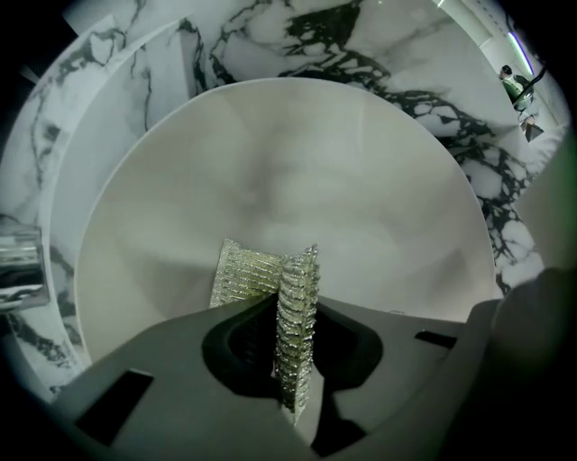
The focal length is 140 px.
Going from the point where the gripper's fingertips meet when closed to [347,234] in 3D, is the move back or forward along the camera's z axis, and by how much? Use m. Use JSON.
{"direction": "forward", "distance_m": 0.023}

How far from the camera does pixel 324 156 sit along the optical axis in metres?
0.117

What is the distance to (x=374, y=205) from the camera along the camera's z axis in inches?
5.09

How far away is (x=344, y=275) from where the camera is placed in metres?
0.129

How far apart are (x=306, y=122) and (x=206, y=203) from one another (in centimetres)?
11.1

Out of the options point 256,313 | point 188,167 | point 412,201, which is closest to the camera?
point 256,313

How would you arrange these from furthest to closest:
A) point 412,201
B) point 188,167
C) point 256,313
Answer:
point 412,201 > point 188,167 > point 256,313

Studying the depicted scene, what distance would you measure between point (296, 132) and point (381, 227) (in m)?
0.129

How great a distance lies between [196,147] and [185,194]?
40mm

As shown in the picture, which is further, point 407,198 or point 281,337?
point 407,198

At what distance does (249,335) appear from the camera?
0.063 meters

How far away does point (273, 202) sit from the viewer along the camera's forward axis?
0.124 metres

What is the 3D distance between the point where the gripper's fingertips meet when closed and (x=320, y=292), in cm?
3.1

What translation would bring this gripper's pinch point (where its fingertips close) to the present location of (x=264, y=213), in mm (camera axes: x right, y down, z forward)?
(-28, -66, 14)

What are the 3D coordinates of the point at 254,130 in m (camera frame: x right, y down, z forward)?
(-0.025, -0.078, 0.094)

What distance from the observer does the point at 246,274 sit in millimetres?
109

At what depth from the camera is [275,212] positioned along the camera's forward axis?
12.6cm

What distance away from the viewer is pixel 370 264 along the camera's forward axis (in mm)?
131

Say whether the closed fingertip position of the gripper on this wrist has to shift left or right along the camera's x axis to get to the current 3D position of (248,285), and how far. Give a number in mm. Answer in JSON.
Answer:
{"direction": "left", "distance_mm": 40}

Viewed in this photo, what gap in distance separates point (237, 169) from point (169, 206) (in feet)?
0.217

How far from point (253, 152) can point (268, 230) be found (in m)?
0.069

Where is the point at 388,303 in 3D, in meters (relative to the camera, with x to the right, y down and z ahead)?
(0.116, 0.087, 0.123)

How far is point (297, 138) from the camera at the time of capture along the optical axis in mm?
108

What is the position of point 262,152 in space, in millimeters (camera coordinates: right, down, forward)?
(-20, -64, 107)

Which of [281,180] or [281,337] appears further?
[281,180]

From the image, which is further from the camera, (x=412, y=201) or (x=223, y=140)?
(x=412, y=201)

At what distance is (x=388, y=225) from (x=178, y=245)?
0.209 metres
